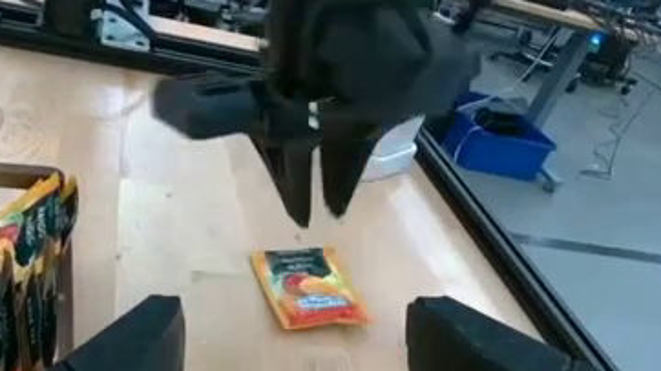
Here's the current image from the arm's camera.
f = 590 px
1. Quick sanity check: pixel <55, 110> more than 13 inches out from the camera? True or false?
true
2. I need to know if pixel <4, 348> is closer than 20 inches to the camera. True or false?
true
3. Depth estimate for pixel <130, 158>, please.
approx. 17.9 inches
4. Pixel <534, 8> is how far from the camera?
approx. 98.9 inches
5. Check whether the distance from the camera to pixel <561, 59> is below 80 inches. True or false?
false
